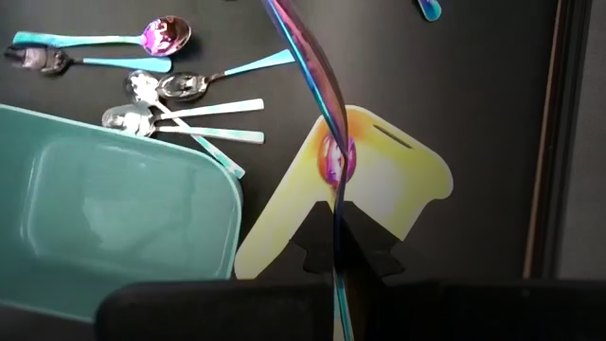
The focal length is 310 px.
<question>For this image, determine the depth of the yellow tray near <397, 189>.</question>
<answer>About 35.8 cm.</answer>
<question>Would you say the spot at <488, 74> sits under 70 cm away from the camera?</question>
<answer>Yes.</answer>
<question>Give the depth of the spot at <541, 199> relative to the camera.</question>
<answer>About 36.6 cm.</answer>
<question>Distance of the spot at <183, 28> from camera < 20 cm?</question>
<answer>No.</answer>
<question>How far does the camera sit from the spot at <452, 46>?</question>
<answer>About 36.3 cm.</answer>
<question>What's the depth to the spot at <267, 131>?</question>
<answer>About 35.7 cm.</answer>
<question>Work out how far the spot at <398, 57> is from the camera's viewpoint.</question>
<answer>About 36.1 cm.</answer>
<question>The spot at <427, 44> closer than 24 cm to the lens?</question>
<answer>No.</answer>
